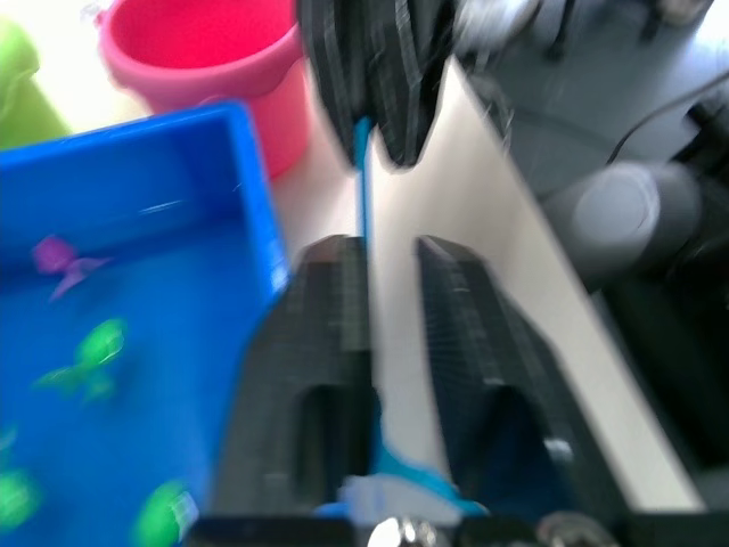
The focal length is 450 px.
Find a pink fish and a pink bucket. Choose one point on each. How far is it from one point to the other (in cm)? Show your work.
Pink fish: pixel (54, 256), depth ≈ 23.2 cm
Pink bucket: pixel (242, 63), depth ≈ 22.3 cm
Gap in the image plane ≈ 14.1 cm
Depth gap = 23.2 - 22.3 = 0.9 cm
Distance = √(gap in the image plane² + depth gap²) = √(14.1² + 0.9²) = 14.1 cm
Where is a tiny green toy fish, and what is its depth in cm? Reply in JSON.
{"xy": [99, 348], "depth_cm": 21.1}
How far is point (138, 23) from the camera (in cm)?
26.0
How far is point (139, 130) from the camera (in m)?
0.21
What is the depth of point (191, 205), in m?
0.25
